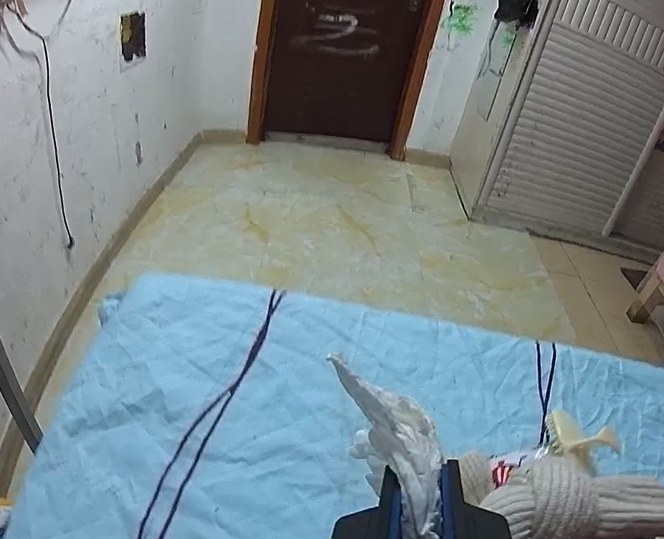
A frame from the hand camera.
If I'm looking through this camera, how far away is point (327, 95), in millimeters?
The camera is 2344 mm from point (327, 95).
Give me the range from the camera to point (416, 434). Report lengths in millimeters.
Maybe 118 mm.
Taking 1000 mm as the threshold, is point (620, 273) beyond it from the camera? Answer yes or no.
yes
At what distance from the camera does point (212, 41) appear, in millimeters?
Roughly 2113 mm.
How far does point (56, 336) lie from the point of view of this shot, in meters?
Roughly 1.169 m from the viewpoint.
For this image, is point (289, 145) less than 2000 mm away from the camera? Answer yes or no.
no
